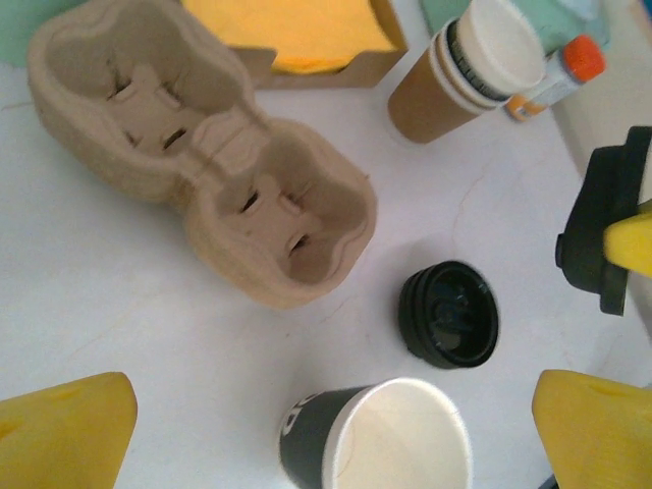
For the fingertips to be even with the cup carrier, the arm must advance 156 mm.
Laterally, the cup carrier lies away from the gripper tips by 72 mm to the left.
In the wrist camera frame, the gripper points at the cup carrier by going up.
